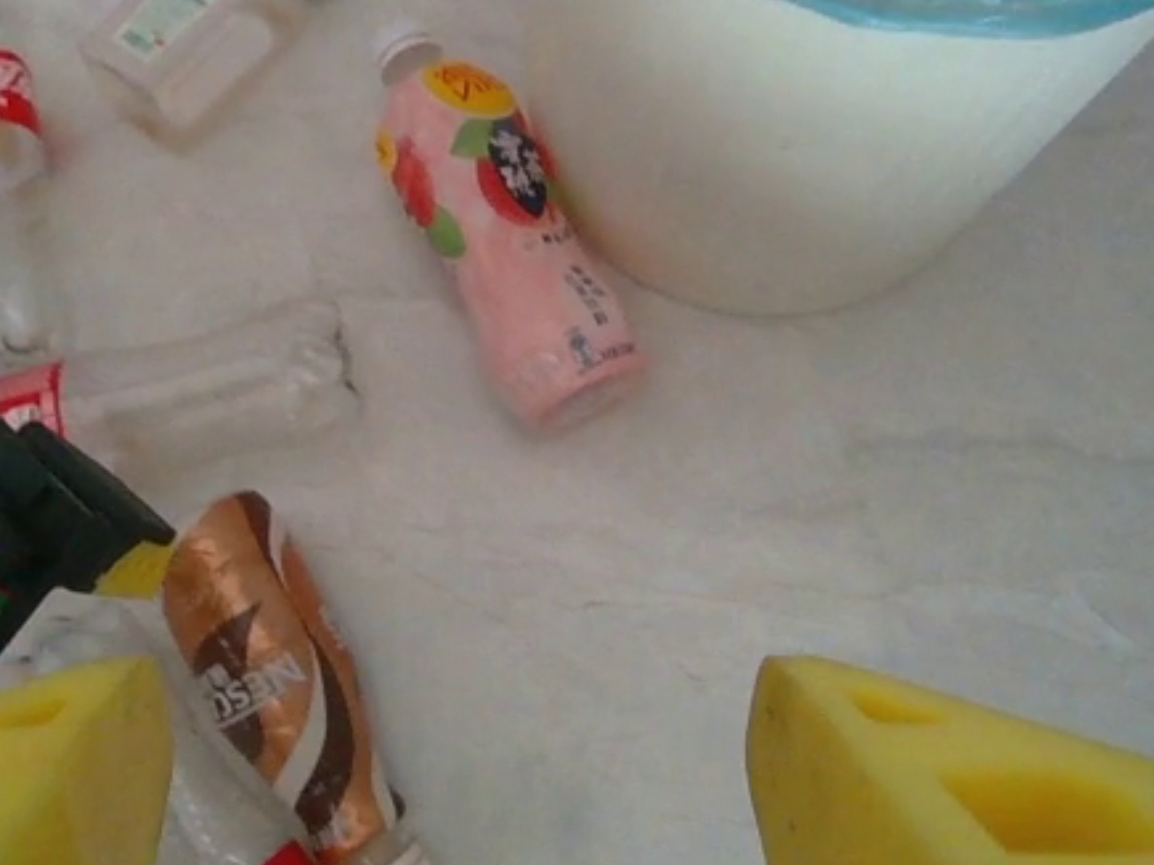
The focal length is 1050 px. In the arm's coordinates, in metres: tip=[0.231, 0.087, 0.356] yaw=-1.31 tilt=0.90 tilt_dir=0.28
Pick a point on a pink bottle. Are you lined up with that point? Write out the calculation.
Pink bottle: at (462, 157)
Spot straight below the gripper: (481, 788)
Gap right in the picture ≈ -0.001 m
Gap up in the picture ≈ 0.247 m
Picture right, in the arm's axes = (cos(yaw), sin(yaw)) = (cos(-1.31), sin(-1.31)) = (0.258, -0.966)
Picture up, in the arm's axes = (-sin(yaw), cos(yaw)) = (0.966, 0.258)
Move = gap right × picture right + gap up × picture up = -0.001 × (0.258, -0.966) + 0.247 × (0.966, 0.258) = (0.238, 0.065) m
Target = tip + move = (0.231, 0.087) + (0.238, 0.065) = (0.469, 0.152) m
Length of the move = √(0.238² + 0.065²) = 0.247 m
Lined up (within 0.02 m)? 0.247 ≥ 0.02, so no
